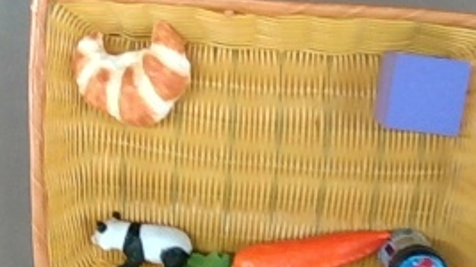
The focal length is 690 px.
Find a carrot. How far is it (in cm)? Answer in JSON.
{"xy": [277, 264], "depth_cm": 61.7}
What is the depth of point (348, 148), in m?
0.628
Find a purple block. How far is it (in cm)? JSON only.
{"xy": [423, 88], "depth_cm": 55.7}
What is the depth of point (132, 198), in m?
0.645
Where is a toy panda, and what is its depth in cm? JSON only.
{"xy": [147, 242], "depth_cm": 62.2}
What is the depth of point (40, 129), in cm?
58.5
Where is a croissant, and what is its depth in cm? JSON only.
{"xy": [134, 86], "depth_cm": 58.4}
